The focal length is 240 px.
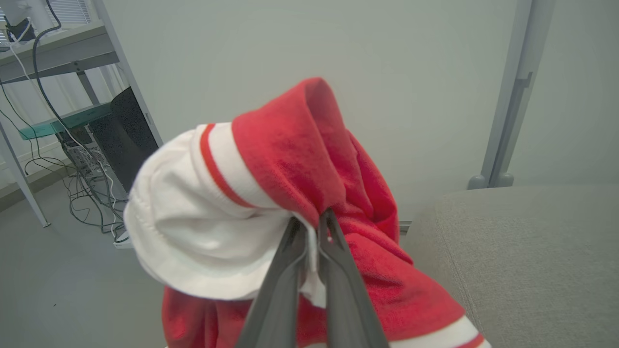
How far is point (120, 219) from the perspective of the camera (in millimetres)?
1166

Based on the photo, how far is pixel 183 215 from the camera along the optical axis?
0.254ft

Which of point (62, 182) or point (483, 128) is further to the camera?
point (62, 182)

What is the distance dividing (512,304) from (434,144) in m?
0.499

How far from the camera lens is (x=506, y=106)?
1.945 feet

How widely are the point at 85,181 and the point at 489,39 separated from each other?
72.37 inches

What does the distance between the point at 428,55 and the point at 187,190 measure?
0.651 metres

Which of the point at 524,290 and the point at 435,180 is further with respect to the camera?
the point at 435,180

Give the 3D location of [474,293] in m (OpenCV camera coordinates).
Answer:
(0.194, 0.140, 0.264)

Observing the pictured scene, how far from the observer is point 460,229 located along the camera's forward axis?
0.355 meters

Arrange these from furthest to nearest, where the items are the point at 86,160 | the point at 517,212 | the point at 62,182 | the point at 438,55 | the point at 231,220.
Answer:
the point at 62,182
the point at 86,160
the point at 438,55
the point at 517,212
the point at 231,220

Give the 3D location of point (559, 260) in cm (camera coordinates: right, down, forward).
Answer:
(29.1, 9.9, 25.6)

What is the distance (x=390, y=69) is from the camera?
59.7 centimetres

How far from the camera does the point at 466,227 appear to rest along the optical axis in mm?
353

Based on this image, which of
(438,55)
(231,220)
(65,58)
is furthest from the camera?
(65,58)

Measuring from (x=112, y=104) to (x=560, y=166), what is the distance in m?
1.948

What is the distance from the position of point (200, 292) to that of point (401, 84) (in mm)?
648

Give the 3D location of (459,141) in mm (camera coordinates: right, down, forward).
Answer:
(407, -88, 649)

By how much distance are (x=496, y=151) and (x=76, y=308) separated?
139.6 centimetres

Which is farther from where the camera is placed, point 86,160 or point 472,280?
point 86,160

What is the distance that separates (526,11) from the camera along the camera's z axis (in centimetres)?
50.6

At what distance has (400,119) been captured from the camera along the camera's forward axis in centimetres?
64.6

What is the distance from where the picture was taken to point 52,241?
1.115 metres
